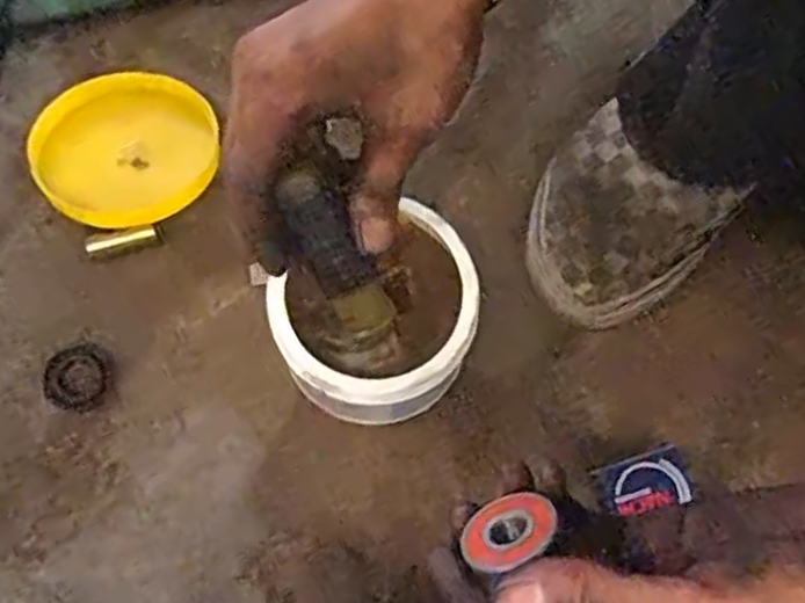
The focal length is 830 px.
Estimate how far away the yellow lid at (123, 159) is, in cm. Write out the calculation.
Edges: (25, 149), (220, 149)
Actual span ≈ 11.7 cm
Span in the image = 220 - 25 = 195 px
Depth = focal length * actual span / span in the image = 830 * 11.7 / 195 = 49.8 cm
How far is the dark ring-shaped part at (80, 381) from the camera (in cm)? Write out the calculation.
Edges: (76, 344), (76, 411)
Actual span ≈ 3.7 cm
Span in the image = 411 - 344 = 67 px
Depth = focal length * actual span / span in the image = 830 * 3.7 / 67 = 45.8 cm
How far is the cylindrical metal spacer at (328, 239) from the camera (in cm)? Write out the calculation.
Edges: (294, 168), (371, 332)
Actual span ≈ 8.1 cm
Span in the image = sqrt((371 - 294)^2 + (332 - 168)^2) = 181 px
Depth = focal length * actual span / span in the image = 830 * 8.1 / 181 = 37.1 cm
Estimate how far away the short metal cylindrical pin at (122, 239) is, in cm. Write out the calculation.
Edges: (83, 247), (161, 235)
Actual span ≈ 4.6 cm
Span in the image = sqrt((161 - 83)^2 + (247 - 235)^2) = 79 px
Depth = focal length * actual span / span in the image = 830 * 4.6 / 79 = 48.3 cm
